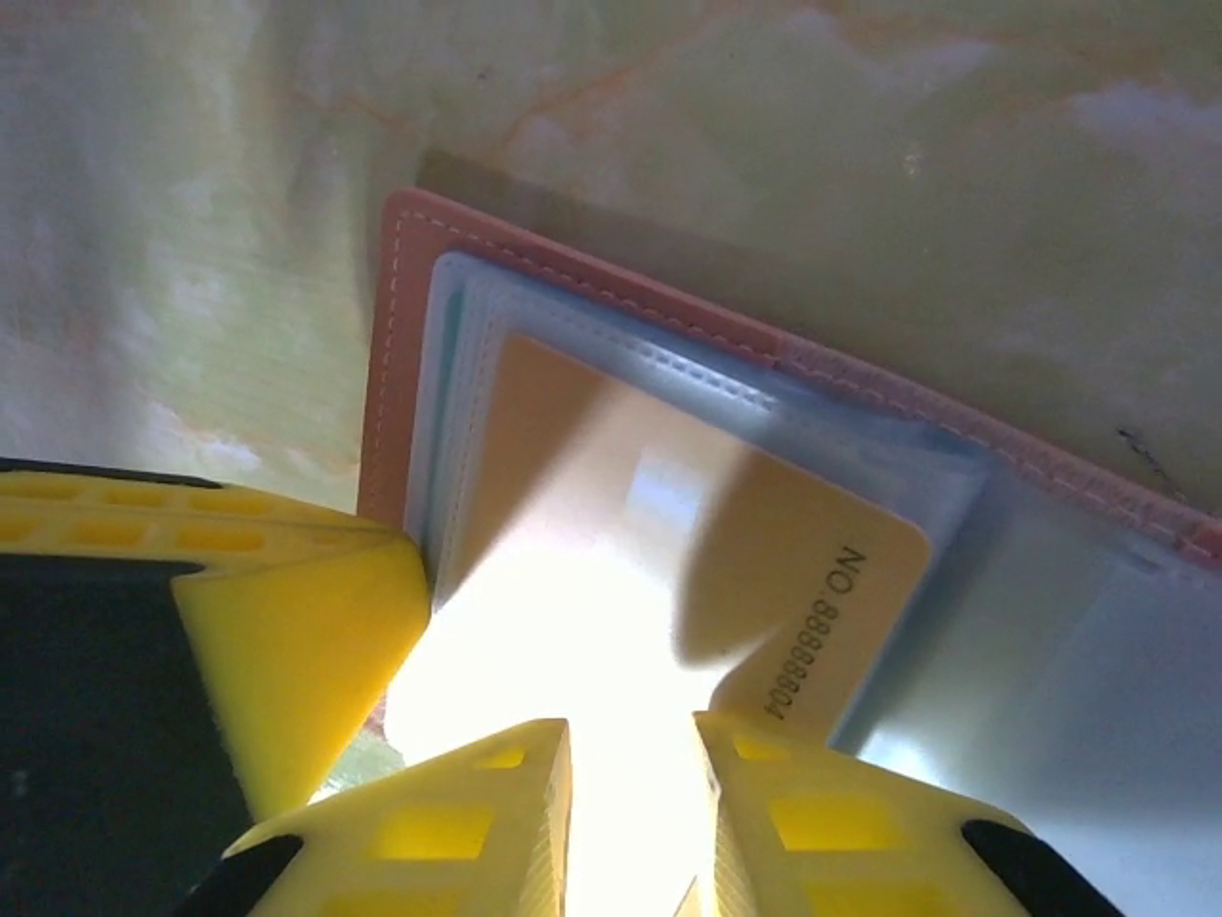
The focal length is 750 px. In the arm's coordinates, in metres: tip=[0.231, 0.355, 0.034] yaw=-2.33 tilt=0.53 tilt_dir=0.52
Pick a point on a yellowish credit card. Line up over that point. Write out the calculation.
Yellowish credit card: at (631, 537)
Going straight down, the gripper lands at: (671, 700)
Gap right in the picture ≈ -0.006 m
Gap up in the picture ≈ 0.023 m
Picture right, in the arm's axes = (cos(yaw), sin(yaw)) = (cos(-2.33), sin(-2.33)) = (-0.688, -0.725)
Picture up, in the arm's axes = (-sin(yaw), cos(yaw)) = (0.725, -0.688)
Move = gap right × picture right + gap up × picture up = -0.006 × (-0.688, -0.725) + 0.023 × (0.725, -0.688) = (0.021, -0.011) m
New position = tip + move = (0.231, 0.355) + (0.021, -0.011) = (0.252, 0.344) m
Distance to move = √(0.021² + (-0.011)²) = 0.024 m
Lined up before the move (within 0.02 m)? 0.024 ≥ 0.02, so no
